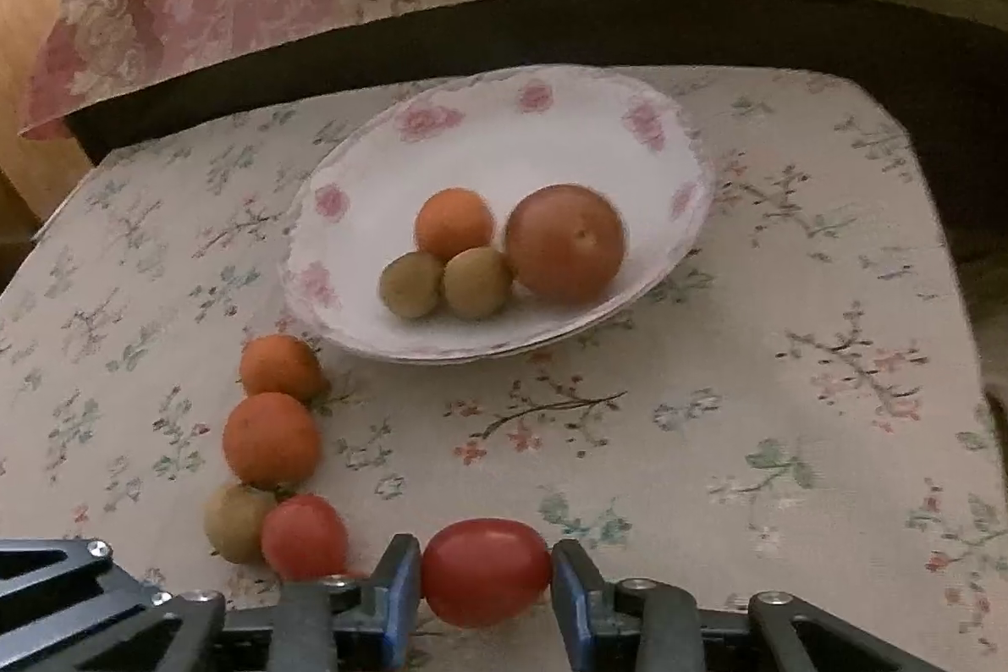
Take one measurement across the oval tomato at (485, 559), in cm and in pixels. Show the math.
True span ≈ 2.4 cm
Edges: (482, 519), (490, 624)
Apparent span = √((490 − 482)² + (624 − 519)²) = 105 px
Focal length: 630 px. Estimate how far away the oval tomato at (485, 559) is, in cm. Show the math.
Distance = focal length × true span / apparent span = 630 × 2.4 / 105 = 14.4 cm
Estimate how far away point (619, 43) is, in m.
0.308
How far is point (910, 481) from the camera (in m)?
0.165
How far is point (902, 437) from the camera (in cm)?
17.3
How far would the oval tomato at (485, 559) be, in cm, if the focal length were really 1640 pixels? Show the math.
Distance = focal length × true span / apparent span = 1640 × 2.4 / 105 = 37.5 cm
